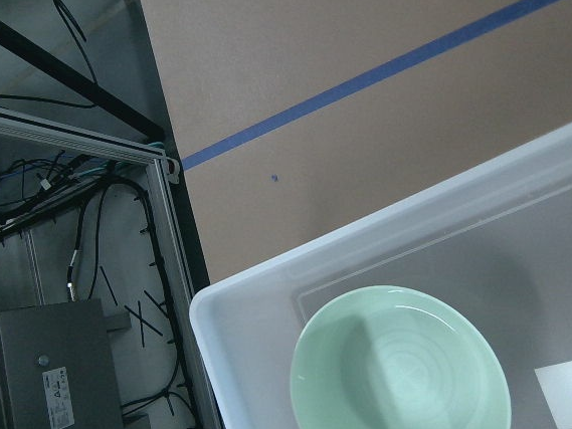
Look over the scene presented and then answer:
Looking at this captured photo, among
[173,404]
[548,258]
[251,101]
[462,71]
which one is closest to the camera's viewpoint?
[548,258]

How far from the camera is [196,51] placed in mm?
382

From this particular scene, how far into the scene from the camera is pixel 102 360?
1.199 m

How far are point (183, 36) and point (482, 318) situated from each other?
0.310m

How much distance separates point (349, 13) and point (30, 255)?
155.2 cm

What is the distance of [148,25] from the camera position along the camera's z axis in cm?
40.5

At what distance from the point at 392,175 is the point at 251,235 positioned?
11.3 cm

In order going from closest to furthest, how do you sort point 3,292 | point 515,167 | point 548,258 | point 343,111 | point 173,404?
point 515,167 → point 548,258 → point 343,111 → point 173,404 → point 3,292

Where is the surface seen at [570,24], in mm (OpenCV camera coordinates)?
(160, -107, 268)

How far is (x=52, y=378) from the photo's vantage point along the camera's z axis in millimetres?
1051

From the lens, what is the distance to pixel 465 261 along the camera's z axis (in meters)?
0.284

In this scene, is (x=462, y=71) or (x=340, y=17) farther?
(x=340, y=17)

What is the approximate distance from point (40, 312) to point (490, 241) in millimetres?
1097

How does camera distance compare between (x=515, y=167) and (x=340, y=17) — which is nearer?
(x=515, y=167)

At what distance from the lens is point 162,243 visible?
129.7 cm

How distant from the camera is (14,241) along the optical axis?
159.6 cm

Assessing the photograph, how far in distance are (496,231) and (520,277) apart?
2.9cm

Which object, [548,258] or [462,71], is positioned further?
[462,71]

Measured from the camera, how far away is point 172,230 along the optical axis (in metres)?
1.289

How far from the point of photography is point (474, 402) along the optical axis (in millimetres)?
271

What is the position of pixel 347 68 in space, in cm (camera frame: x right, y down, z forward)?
(4.2, -10.0, 32.5)

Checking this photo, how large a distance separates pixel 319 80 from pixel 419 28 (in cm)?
7.3

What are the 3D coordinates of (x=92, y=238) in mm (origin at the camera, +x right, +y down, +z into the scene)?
(-592, 74, 1422)
